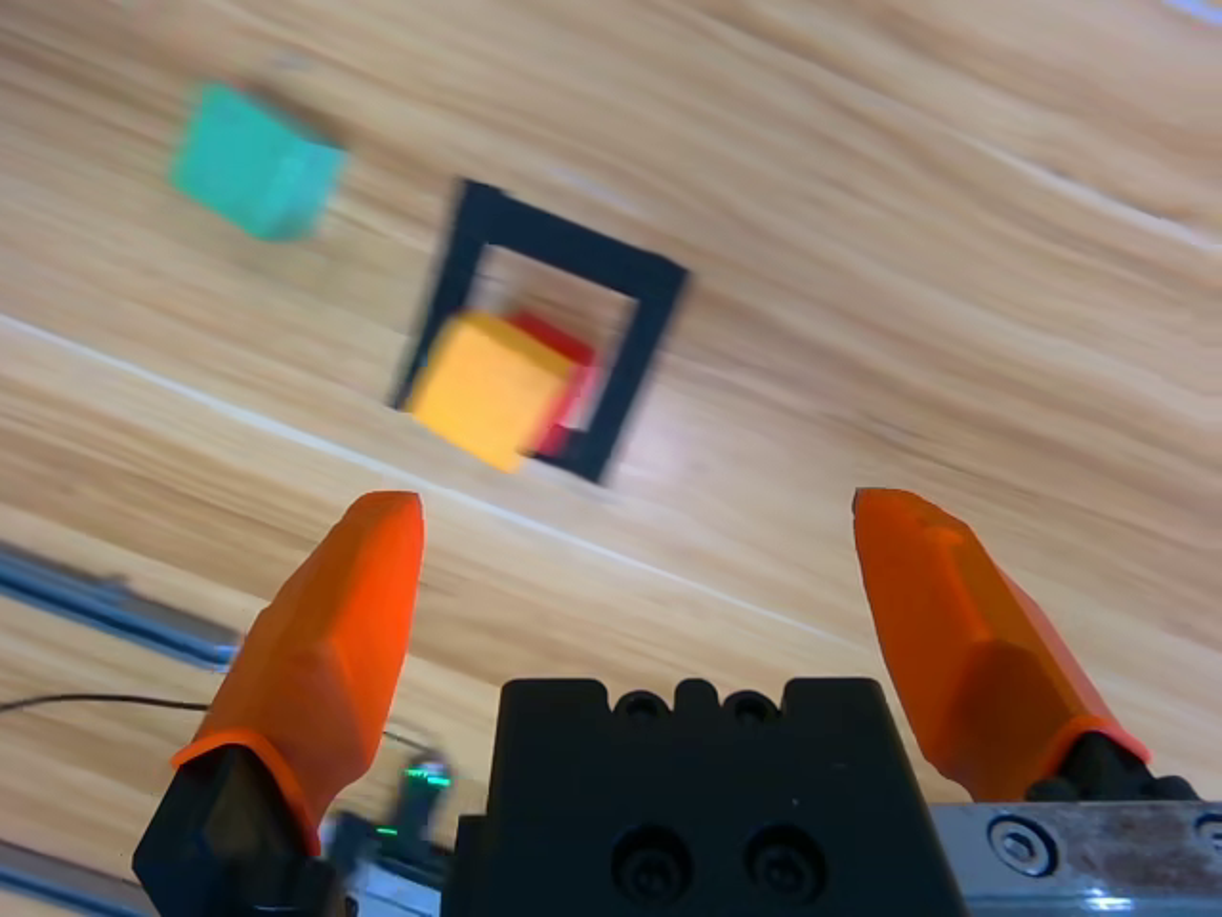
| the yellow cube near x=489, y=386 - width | 0.044 m |
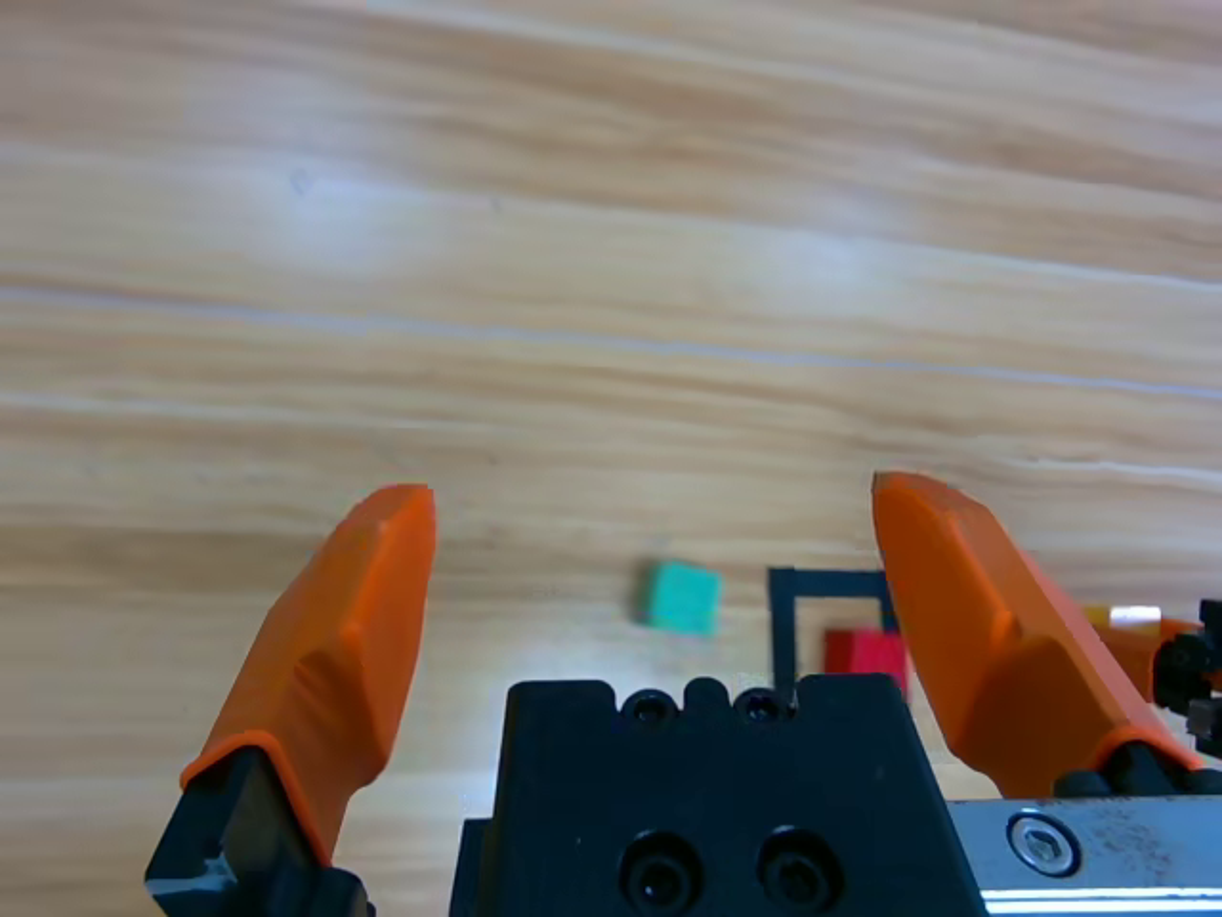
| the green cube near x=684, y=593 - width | 0.042 m |
